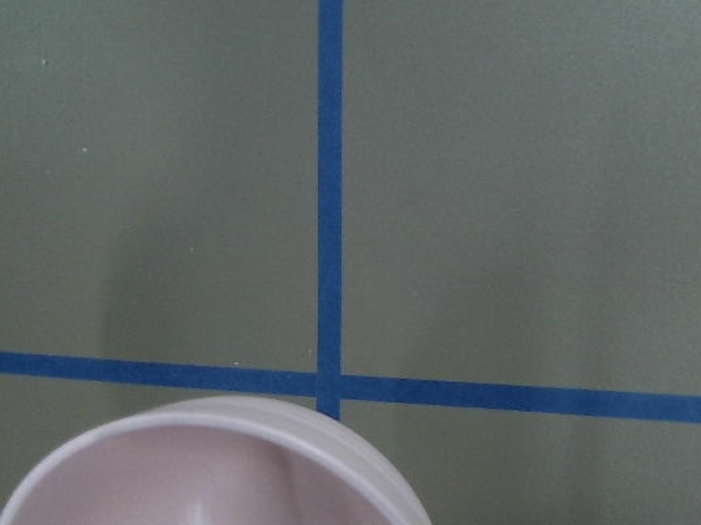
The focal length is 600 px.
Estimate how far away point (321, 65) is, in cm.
24.0
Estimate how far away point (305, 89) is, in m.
0.242
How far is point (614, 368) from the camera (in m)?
0.226
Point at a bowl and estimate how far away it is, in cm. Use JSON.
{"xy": [222, 508], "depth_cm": 20.1}
